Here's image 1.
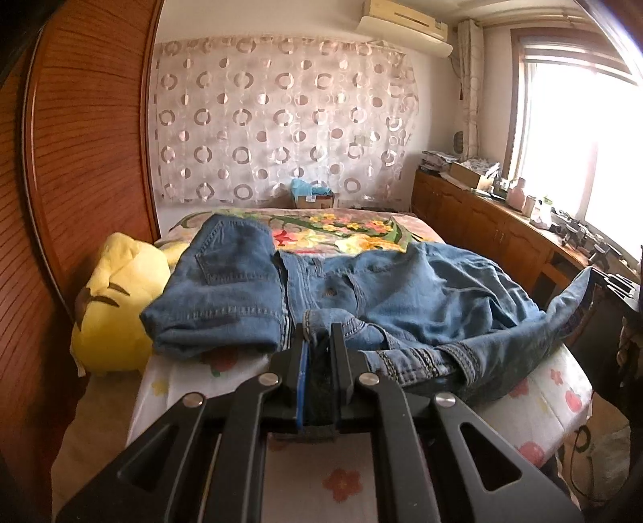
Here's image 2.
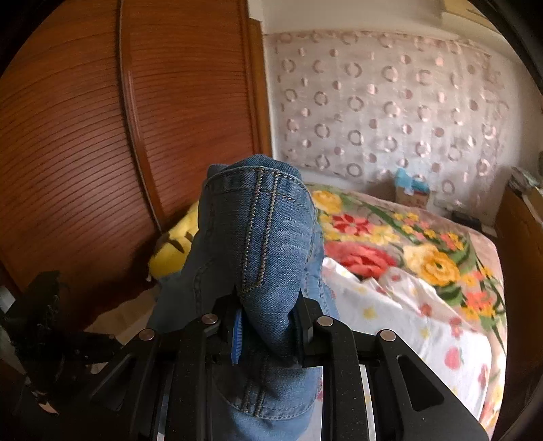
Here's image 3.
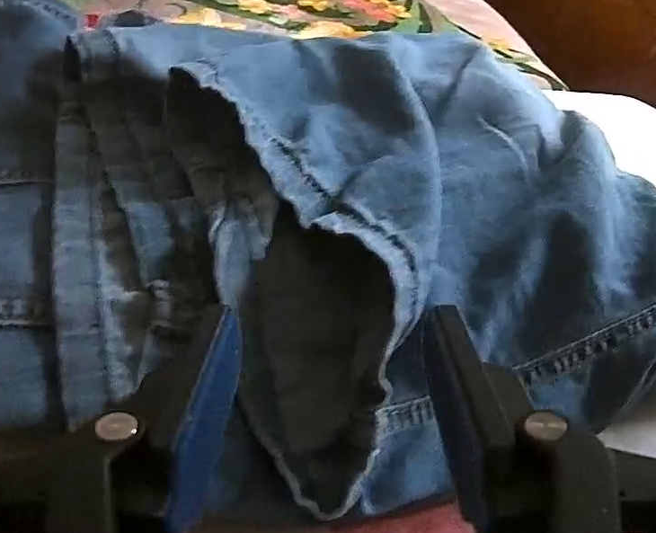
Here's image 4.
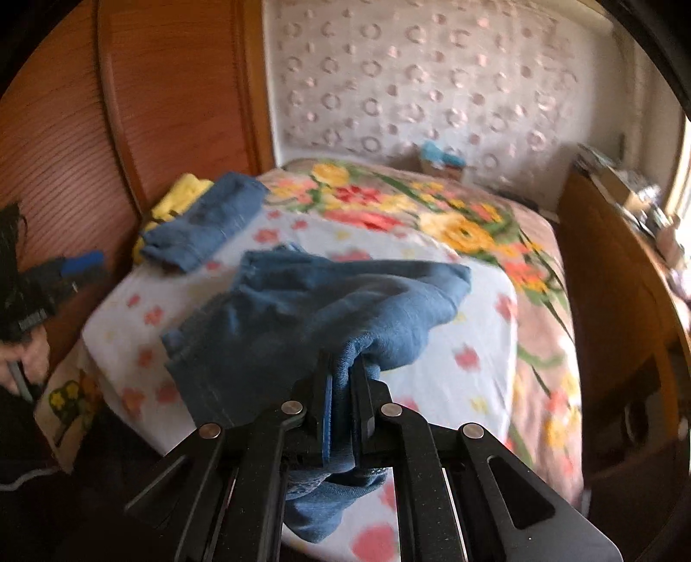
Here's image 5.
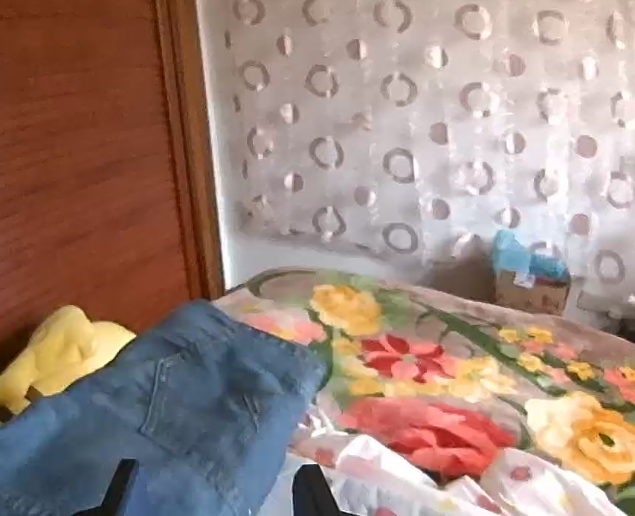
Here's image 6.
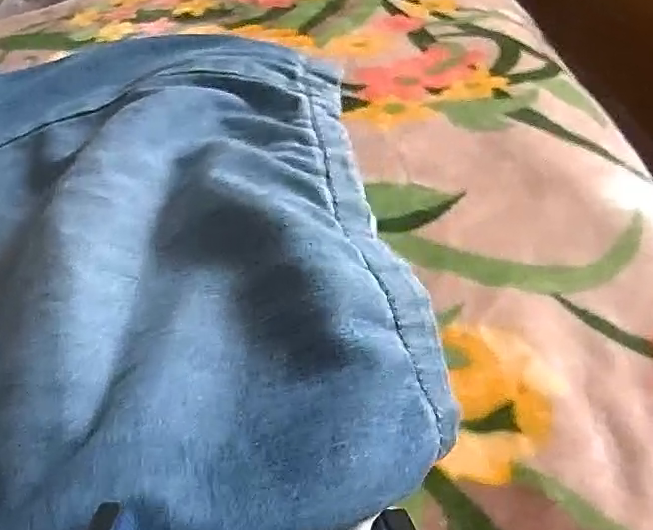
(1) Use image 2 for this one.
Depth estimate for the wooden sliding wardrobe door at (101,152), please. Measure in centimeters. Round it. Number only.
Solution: 53
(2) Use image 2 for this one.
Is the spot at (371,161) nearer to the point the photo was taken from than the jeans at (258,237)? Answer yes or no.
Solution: no
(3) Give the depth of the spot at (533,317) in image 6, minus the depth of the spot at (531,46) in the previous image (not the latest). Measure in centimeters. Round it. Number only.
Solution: -103
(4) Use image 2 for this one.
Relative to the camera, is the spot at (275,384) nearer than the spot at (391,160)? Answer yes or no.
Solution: yes
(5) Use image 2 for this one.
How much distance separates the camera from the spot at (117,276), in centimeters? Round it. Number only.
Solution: 69
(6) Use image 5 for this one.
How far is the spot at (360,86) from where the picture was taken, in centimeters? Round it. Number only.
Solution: 181
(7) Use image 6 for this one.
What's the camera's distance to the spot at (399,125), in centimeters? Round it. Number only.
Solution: 68
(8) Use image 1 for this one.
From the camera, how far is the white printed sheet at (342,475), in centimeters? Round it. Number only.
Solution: 16
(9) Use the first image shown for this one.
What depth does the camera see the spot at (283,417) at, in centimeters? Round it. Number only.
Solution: 6
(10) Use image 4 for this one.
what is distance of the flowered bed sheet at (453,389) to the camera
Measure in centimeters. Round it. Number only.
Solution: 27
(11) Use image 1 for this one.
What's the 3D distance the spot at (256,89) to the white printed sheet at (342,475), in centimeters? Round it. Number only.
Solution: 209
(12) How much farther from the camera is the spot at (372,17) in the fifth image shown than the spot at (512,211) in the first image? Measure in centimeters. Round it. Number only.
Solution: 43
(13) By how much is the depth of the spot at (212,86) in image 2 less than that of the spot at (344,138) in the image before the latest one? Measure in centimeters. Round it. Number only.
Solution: 112
